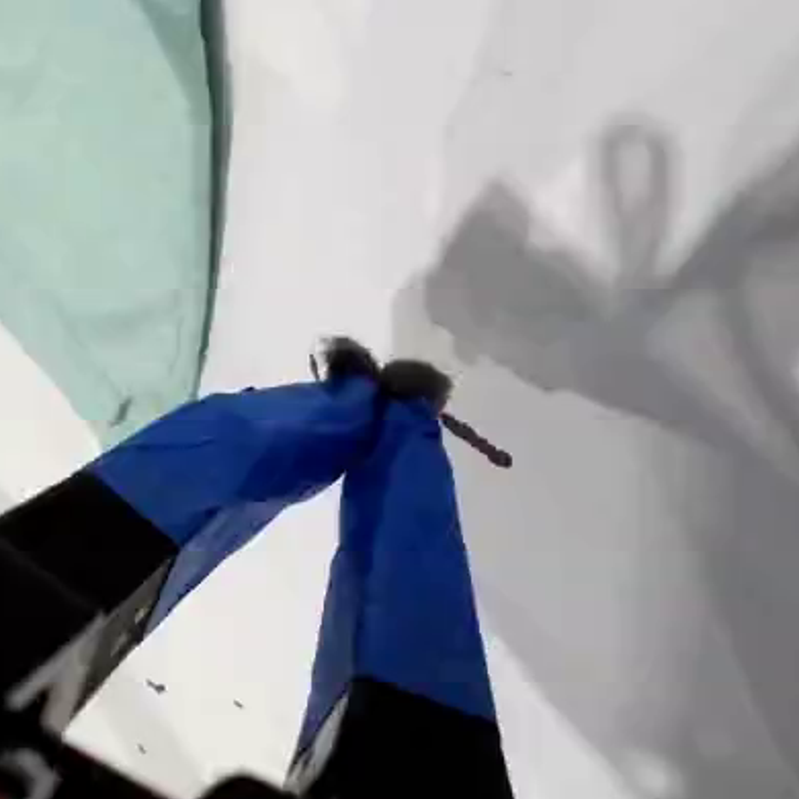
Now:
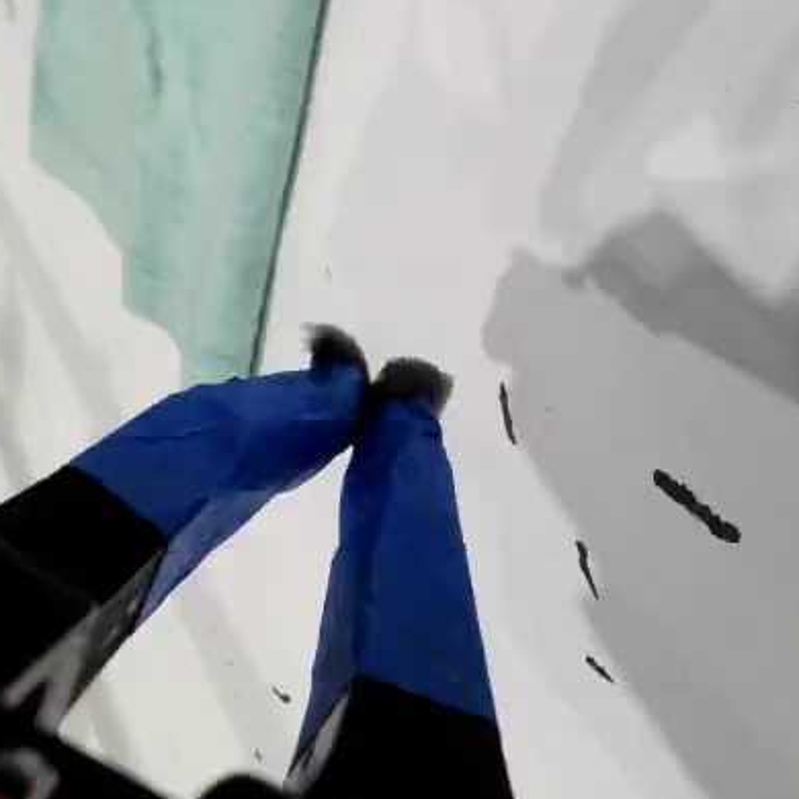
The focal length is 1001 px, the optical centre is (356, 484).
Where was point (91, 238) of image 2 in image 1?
out of view
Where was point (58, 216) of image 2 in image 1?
out of view
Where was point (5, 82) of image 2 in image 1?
out of view
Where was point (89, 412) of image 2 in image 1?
out of view
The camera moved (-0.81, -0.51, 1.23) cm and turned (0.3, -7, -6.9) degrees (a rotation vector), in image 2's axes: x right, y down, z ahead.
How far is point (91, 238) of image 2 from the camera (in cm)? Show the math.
In image 1: out of view, so can't triangulate
Depth ≈ 44.3 cm
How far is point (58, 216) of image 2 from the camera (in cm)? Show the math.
In image 1: out of view, so can't triangulate
Depth ≈ 47.7 cm
